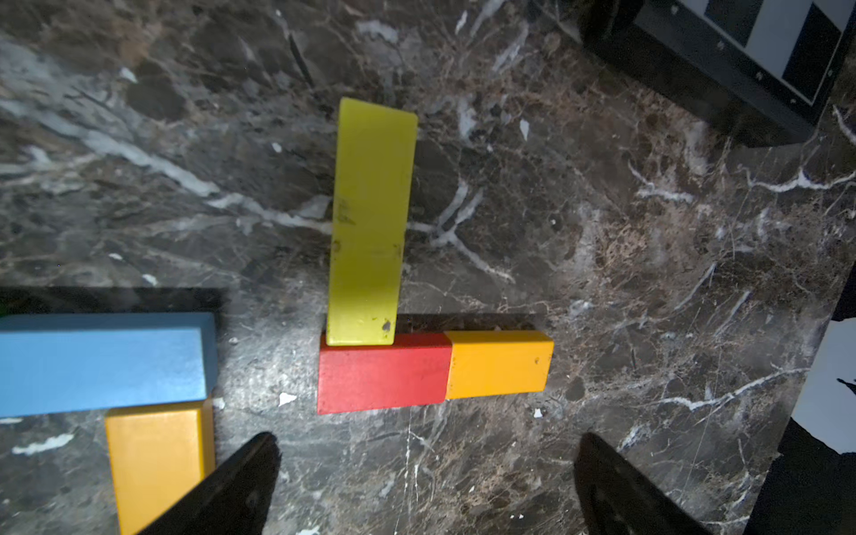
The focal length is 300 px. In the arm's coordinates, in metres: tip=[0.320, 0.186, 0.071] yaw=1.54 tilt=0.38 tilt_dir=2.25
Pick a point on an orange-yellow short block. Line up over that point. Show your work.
Orange-yellow short block: pixel (497, 364)
Going straight down, the gripper lands at: (396, 367)
Offset right in the image ≈ 0.054 m
Offset up in the image ≈ -0.007 m
Image right, in the arm's axes = (cos(yaw), sin(yaw)) = (cos(1.54), sin(1.54)) = (0.031, 1.000)
Image up, in the arm's axes = (-sin(yaw), cos(yaw)) = (-1.000, 0.031)
Move = offset right × image right + offset up × image up = 0.054 × (0.031, 1.000) + (-0.007) × (-1.000, 0.031) = (0.009, 0.054) m
Target = tip + move = (0.320, 0.186) + (0.009, 0.054) = (0.329, 0.240) m
Distance to move = √(0.009² + 0.054²) = 0.055 m
Lined up before moving (within 0.02 m)? 0.055 ≥ 0.02, so no
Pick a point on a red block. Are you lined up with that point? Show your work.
Red block: pixel (384, 372)
Going straight down, the gripper lands at: (396, 367)
Offset right in the image ≈ -0.005 m
Offset up in the image ≈ -0.001 m
Image right, in the arm's axes = (cos(yaw), sin(yaw)) = (cos(1.54), sin(1.54)) = (0.031, 1.000)
Image up, in the arm's axes = (-sin(yaw), cos(yaw)) = (-1.000, 0.031)
Move = offset right × image right + offset up × image up = -0.005 × (0.031, 1.000) + (-0.001) × (-1.000, 0.031) = (0.001, -0.005) m
Target = tip + move = (0.320, 0.186) + (0.001, -0.005) = (0.321, 0.181) m
Distance to move = √(0.001² + (-0.005)²) = 0.005 m
Lined up (within 0.02 m)? 0.005 < 0.02, so yes
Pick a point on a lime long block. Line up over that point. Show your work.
Lime long block: pixel (370, 221)
Going straight down, the gripper lands at: (396, 367)
Offset right in the image ≈ -0.010 m
Offset up in the image ≈ 0.063 m
Image right, in the arm's axes = (cos(yaw), sin(yaw)) = (cos(1.54), sin(1.54)) = (0.031, 1.000)
Image up, in the arm's axes = (-sin(yaw), cos(yaw)) = (-1.000, 0.031)
Move = offset right × image right + offset up × image up = -0.010 × (0.031, 1.000) + 0.063 × (-1.000, 0.031) = (-0.063, -0.008) m
Target = tip + move = (0.320, 0.186) + (-0.063, -0.008) = (0.257, 0.178) m
Distance to move = √((-0.063)² + (-0.008)²) = 0.064 m
Lined up before moving (within 0.02 m)? 0.064 ≥ 0.02, so no
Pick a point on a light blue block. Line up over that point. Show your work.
Light blue block: pixel (100, 364)
Going straight down, the gripper lands at: (396, 367)
Offset right in the image ≈ -0.105 m
Offset up in the image ≈ 0.018 m
Image right, in the arm's axes = (cos(yaw), sin(yaw)) = (cos(1.54), sin(1.54)) = (0.031, 1.000)
Image up, in the arm's axes = (-sin(yaw), cos(yaw)) = (-1.000, 0.031)
Move = offset right × image right + offset up × image up = -0.105 × (0.031, 1.000) + 0.018 × (-1.000, 0.031) = (-0.021, -0.104) m
Target = tip + move = (0.320, 0.186) + (-0.021, -0.104) = (0.299, 0.082) m
Distance to move = √((-0.021)² + (-0.104)²) = 0.106 m
Lined up before moving (within 0.02 m)? 0.106 ≥ 0.02, so no
